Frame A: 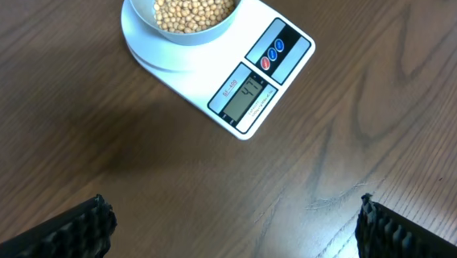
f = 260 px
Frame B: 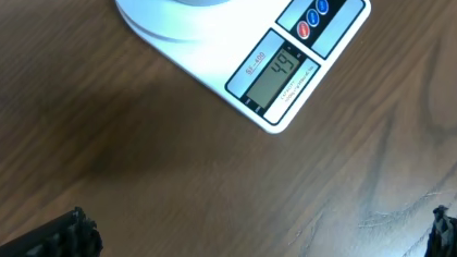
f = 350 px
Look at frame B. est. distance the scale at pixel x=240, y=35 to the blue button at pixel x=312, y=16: 6.6cm
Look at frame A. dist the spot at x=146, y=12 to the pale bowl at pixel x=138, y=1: 1.4cm
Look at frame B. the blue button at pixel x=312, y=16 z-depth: 30.2cm
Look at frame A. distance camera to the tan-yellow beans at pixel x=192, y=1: 28.6cm
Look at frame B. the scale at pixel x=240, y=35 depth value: 30.1cm
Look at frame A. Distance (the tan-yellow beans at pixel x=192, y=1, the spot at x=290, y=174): 22.3cm
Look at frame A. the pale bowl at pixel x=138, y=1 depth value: 26.5cm
